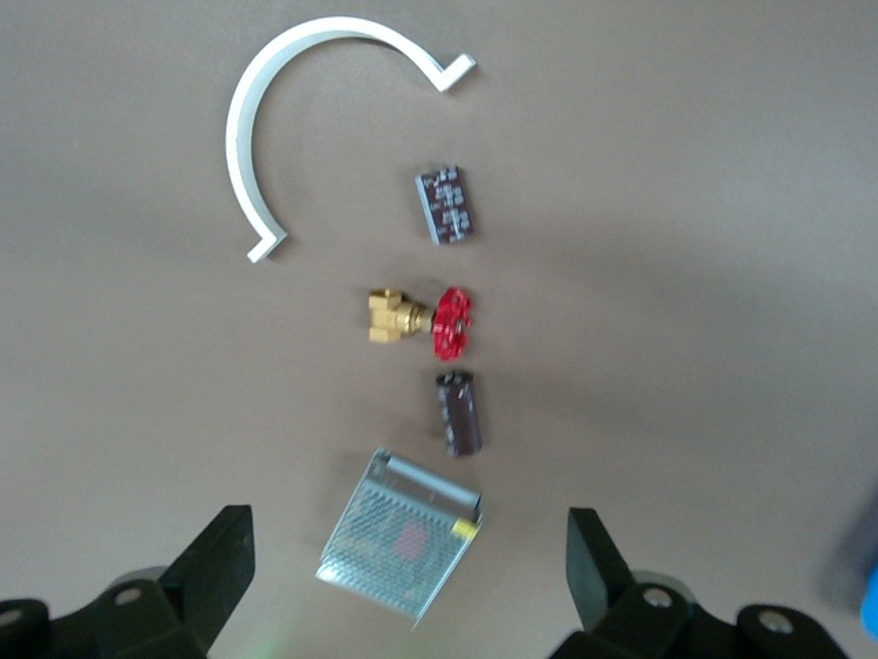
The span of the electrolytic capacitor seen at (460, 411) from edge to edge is 1 inch.
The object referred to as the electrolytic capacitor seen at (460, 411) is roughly 3 inches long.
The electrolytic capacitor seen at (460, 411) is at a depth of 16 inches.
